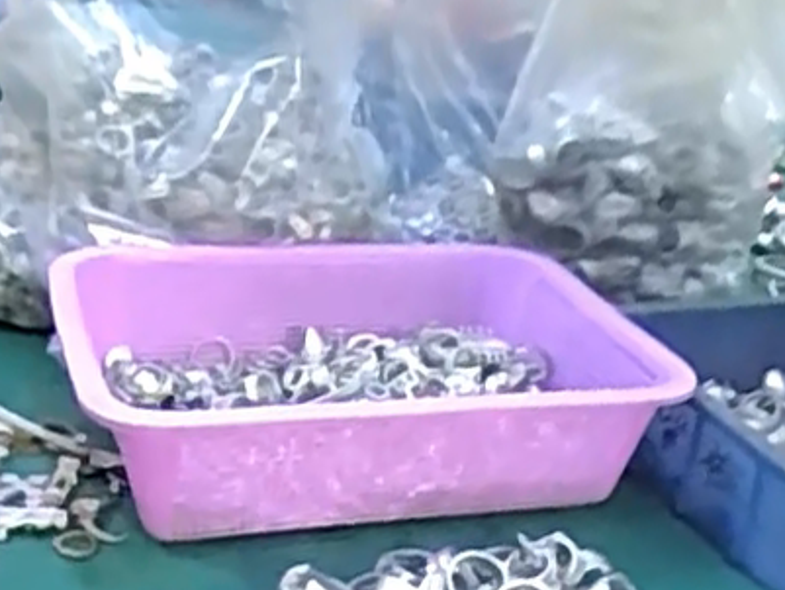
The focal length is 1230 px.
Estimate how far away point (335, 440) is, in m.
0.624
